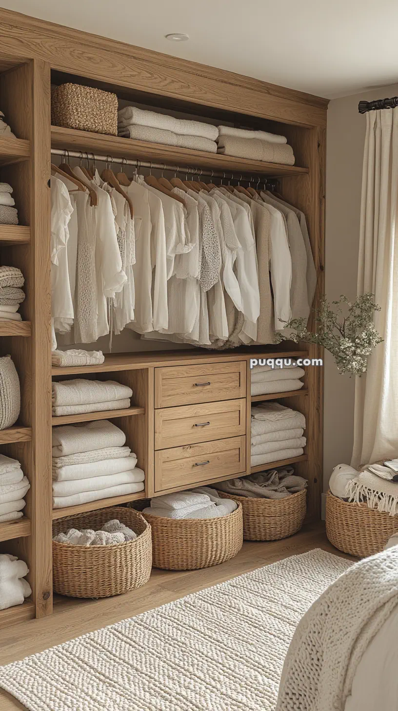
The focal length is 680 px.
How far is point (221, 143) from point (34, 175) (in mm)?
1215

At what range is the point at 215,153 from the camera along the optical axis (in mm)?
3668

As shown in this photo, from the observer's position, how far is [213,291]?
147 inches

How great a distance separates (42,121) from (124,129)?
21.0 inches

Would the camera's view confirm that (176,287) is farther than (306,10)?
Yes

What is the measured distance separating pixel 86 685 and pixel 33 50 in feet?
8.18

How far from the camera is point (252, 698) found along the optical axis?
2.32 meters

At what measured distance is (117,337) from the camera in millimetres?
3873

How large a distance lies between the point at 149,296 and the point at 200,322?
0.39m

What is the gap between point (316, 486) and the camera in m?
4.29

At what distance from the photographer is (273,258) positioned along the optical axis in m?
3.91

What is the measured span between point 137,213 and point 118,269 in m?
0.43

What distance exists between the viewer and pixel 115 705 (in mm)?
2289

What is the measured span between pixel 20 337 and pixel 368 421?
1999mm

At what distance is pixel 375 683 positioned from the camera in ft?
5.02

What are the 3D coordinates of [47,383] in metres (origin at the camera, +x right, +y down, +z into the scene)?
(-0.66, 0.12, 2.96)

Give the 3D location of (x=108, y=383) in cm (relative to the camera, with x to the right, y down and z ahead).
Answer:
(-45, 14, 336)

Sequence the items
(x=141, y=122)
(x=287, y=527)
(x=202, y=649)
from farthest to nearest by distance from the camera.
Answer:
(x=287, y=527) → (x=141, y=122) → (x=202, y=649)

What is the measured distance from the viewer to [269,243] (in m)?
3.92

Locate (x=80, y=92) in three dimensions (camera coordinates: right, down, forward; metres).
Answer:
(-0.53, -1.19, 3.07)

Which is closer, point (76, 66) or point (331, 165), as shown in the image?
point (76, 66)

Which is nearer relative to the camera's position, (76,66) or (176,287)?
(76,66)

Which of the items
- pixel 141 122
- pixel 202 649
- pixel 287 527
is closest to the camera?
pixel 202 649
